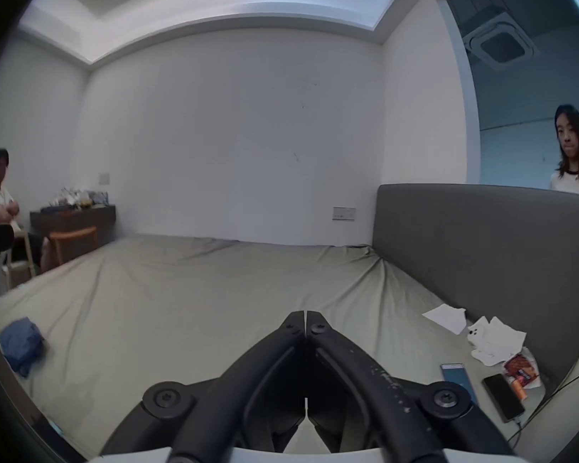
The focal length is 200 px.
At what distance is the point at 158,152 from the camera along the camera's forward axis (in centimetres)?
133.2

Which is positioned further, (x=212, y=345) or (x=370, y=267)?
(x=370, y=267)

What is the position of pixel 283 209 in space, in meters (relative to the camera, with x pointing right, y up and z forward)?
(-0.047, 0.157, 1.456)

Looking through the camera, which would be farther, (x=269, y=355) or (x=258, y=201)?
(x=258, y=201)

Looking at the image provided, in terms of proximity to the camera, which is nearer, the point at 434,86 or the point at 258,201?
the point at 434,86

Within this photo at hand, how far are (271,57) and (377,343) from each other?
1902 mm

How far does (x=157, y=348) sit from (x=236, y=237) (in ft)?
3.64

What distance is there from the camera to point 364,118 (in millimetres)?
1328

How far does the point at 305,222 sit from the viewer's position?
1.48m

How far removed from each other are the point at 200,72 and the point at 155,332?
1.77m

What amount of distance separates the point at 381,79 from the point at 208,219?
181.7cm

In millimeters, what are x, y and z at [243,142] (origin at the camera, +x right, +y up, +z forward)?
(-342, 640, 1350)

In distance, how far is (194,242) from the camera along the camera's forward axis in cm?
135.8

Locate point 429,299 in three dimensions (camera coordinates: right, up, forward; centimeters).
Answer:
(59.1, -29.8, 69.2)

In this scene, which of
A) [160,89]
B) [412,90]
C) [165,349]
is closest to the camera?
[165,349]

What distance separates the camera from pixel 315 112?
1.32 m

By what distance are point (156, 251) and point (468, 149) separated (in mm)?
1763

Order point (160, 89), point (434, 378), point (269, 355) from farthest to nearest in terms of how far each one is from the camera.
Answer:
1. point (160, 89)
2. point (434, 378)
3. point (269, 355)

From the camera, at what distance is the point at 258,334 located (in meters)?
0.53

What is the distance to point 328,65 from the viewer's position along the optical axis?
123.1 centimetres

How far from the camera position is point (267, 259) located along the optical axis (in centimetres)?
115.2

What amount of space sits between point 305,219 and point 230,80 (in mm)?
1255

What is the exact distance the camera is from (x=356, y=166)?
1405 mm
